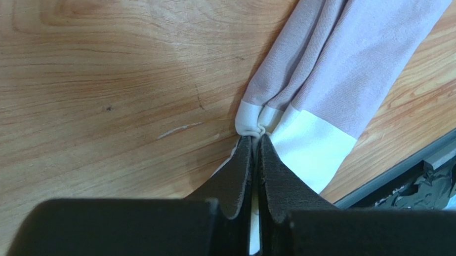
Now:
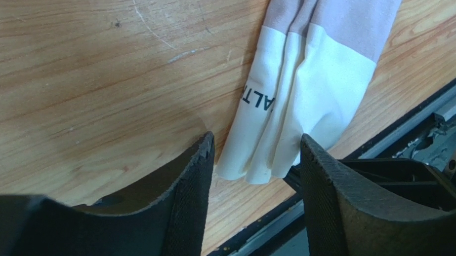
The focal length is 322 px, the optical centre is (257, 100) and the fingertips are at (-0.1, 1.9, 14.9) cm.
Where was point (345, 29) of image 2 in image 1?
[327, 105]
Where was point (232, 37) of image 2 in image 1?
[227, 112]
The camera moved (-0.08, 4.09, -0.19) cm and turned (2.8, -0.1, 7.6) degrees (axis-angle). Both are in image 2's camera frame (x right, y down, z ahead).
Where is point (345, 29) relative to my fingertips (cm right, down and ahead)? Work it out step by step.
In image 1: (327, 105)
Lens distortion: small
Corrected for the turn = (327, 105) rotated by (-2.8, 0.1, -7.6) degrees = (329, 111)
Parallax in y = 111 − 29 = 82 px
Pixels from centre = 111 − 100 = 11 px
Depth = (focal length × move down − pixels from centre × move ahead) / parallax = (322 × 4.09 − 11 × (-0.19)) / 82 = (1316.98 − (-2.09)) / 82 = 1319.07 / 82 = 16.1 cm
Right of the camera = (x − centre x) × depth / focal length = (345 − 257) × 16.1 / 322 = 4.4 cm
Down from the camera = (y − centre y) × depth / focal length = (29 − 100) × 16.1 / 322 = -3.6 cm
Offset = (right, down, depth) − fingertips = (4.4, -3.6, 16.1) − (-0.1, 1.9, 14.9) = (4.5, -5.5, 1.2) cm
If I closed now, would that point be between the fingertips? no
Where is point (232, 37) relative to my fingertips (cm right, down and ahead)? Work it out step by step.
In image 1: (227, 112)
Lens distortion: small
Corrected for the turn = (227, 112) rotated by (-2.8, 0.1, -7.6) degrees = (230, 132)
Parallax in y = 132 − 37 = 95 px
Pixels from centre = 132 − 100 = 32 px
Depth = (focal length × move down − pixels from centre × move ahead) / parallax = (322 × 4.09 − 32 × (-0.19)) / 95 = (1316.98 − (-6.08)) / 95 = 1323.06 / 95 = 13.9 cm
Right of the camera = (x − centre x) × depth / focal length = (232 − 257) × 13.9 / 322 = -1.1 cm
Down from the camera = (y − centre y) × depth / focal length = (37 − 100) × 13.9 / 322 = -2.7 cm
Offset = (right, down, depth) − fingertips = (-1.1, -2.7, 13.9) − (-0.1, 1.9, 14.9) = (-1.0, -4.6, -1.0) cm
If I closed now, would that point be between the fingertips? no
